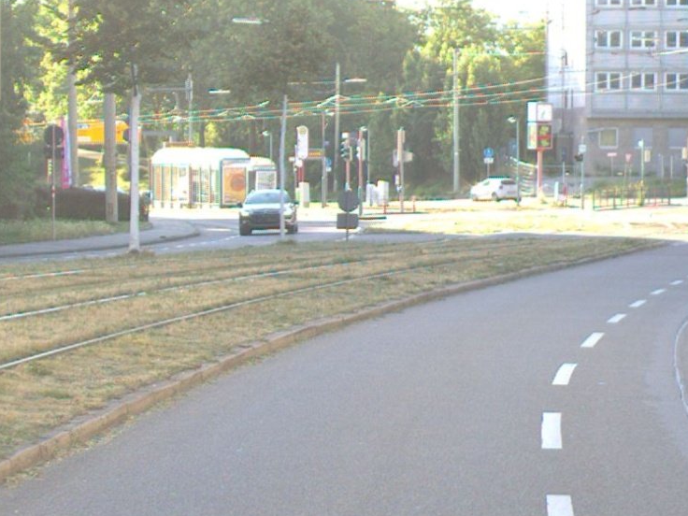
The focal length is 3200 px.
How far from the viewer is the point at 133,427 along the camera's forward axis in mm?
19497

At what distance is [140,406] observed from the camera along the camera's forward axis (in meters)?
20.3

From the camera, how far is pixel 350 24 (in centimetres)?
7941

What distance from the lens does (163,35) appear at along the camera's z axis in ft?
209

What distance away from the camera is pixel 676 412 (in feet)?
71.2

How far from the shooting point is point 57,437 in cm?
1746

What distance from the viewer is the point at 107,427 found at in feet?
61.7

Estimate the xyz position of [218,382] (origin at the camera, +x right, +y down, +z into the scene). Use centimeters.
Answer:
(-92, 91, 2361)

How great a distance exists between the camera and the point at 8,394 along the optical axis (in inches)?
780

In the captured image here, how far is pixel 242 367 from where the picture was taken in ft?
83.1
